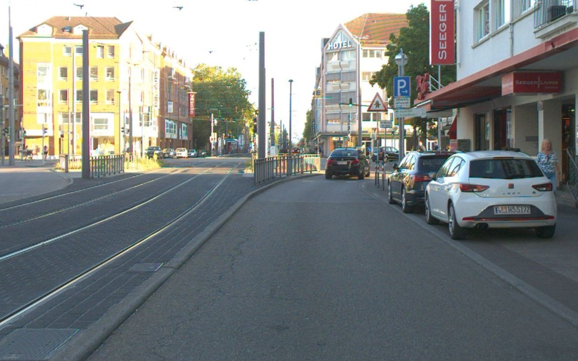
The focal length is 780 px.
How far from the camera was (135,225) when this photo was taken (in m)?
14.9

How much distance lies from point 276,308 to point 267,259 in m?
3.37

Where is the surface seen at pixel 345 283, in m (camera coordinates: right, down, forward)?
(0.64, 1.11, 8.89)

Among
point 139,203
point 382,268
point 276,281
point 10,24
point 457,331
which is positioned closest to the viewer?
point 457,331

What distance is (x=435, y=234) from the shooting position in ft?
46.3

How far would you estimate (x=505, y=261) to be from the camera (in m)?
10.6

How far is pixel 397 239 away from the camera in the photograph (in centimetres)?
1335

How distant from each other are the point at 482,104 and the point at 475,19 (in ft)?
11.9

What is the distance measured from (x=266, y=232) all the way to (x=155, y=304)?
6.72m

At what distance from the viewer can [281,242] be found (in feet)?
42.2

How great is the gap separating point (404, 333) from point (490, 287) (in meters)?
2.51

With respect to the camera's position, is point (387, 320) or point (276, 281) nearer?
point (387, 320)

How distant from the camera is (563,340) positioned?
6347 millimetres

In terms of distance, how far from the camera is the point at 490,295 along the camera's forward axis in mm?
8321

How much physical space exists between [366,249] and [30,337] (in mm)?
6719

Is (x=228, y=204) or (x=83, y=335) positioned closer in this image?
(x=83, y=335)

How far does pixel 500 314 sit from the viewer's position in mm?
7323

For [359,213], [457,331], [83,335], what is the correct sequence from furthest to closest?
[359,213] > [457,331] > [83,335]

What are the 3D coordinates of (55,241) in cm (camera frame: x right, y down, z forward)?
(-367, 91, 1250)

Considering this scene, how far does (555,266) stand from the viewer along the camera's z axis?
9962mm

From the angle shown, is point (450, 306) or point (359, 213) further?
point (359, 213)

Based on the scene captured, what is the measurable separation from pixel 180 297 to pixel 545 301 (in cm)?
375

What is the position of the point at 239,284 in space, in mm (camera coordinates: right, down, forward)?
(-546, 1111, 8813)
